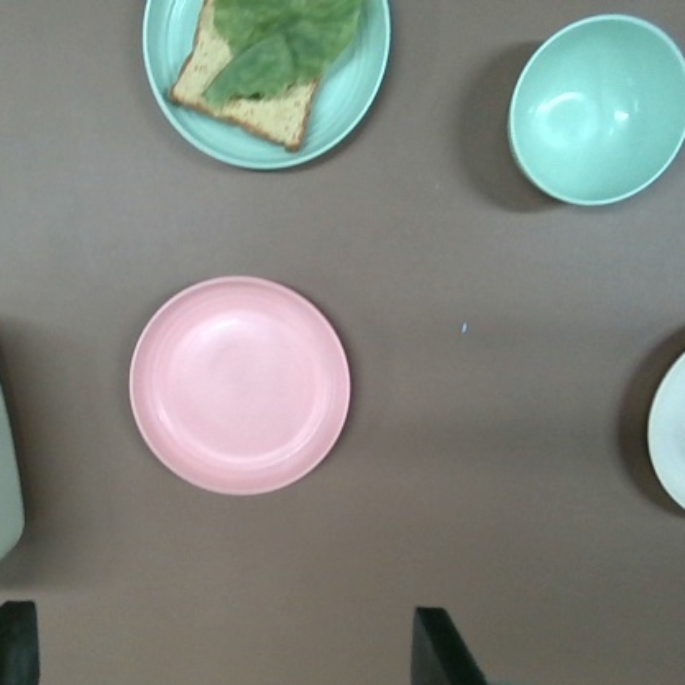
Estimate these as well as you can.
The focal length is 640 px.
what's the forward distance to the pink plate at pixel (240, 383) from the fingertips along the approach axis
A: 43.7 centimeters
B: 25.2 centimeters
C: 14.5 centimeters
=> A
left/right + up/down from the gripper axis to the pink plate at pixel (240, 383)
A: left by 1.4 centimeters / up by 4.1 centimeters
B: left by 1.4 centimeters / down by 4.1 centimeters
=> A
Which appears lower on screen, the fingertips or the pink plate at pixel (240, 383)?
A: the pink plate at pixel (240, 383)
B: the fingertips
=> B
